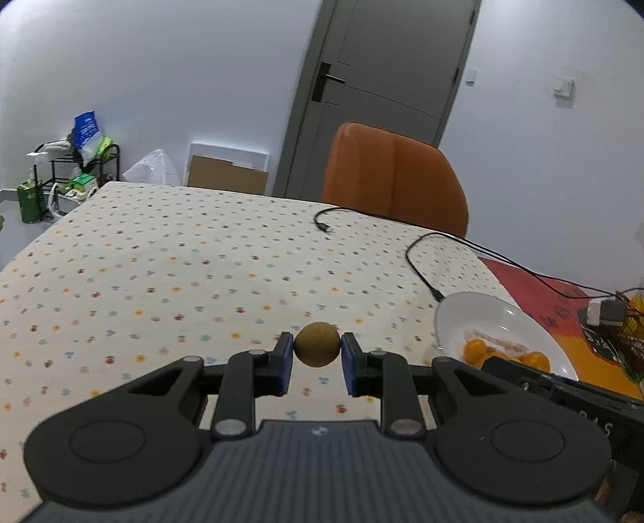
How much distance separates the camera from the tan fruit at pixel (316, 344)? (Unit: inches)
around 5.5 inches
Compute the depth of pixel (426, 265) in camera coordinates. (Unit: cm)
around 43.5 centimeters
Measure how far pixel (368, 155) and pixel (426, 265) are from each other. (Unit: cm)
around 31.6 centimeters
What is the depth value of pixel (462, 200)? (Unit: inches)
around 29.5 inches
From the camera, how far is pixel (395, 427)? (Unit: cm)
around 6.0 centimeters
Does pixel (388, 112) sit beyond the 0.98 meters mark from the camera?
yes
